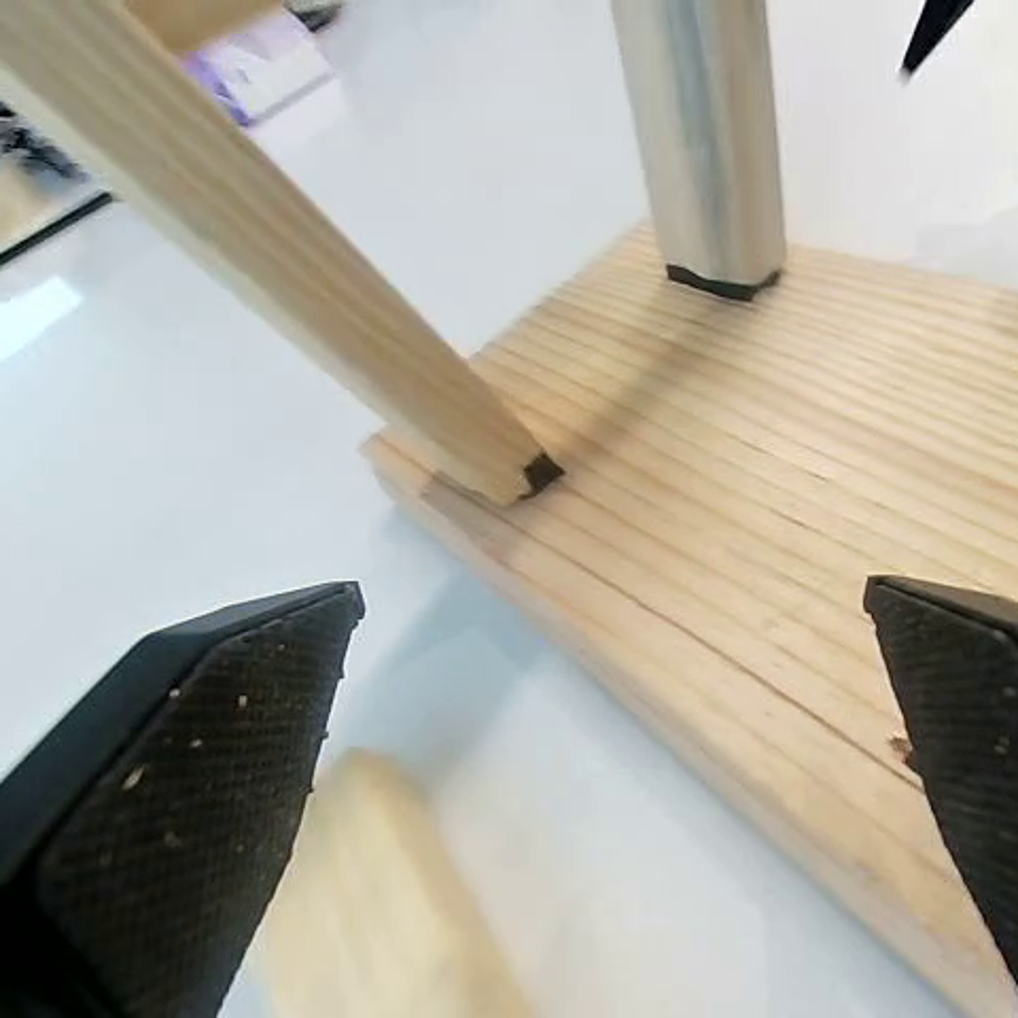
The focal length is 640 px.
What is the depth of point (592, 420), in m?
0.17
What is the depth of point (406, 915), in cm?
11.1
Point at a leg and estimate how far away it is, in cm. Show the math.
Location: (694, 54)
Edge pixels: (641, 153), (774, 140)
Size in pixels = √((774 - 641)² + (153 - 140)²) = 134 px
Actual size ≈ 3.5 cm
Depth = focal length × actual size / size in pixels = 640 × 3.5 / 134 = 16.7 cm
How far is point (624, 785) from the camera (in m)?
0.14
